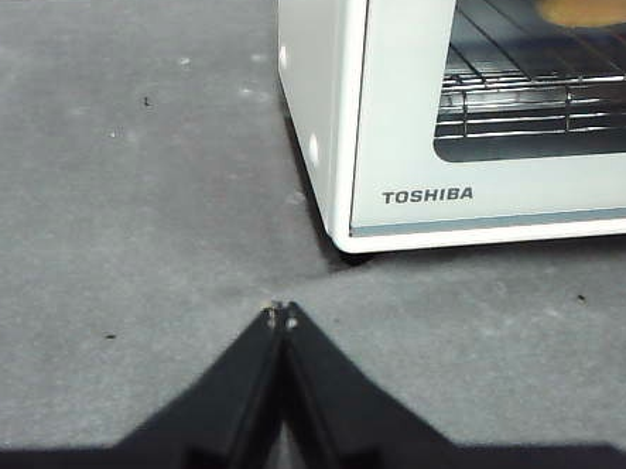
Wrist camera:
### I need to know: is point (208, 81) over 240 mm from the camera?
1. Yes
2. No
1.

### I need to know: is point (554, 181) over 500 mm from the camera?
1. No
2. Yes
1.

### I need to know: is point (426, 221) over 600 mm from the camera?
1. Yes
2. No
2.

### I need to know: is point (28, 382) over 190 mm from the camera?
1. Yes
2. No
1.

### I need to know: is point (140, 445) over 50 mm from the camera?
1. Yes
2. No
1.

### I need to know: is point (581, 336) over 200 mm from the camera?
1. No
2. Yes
2.

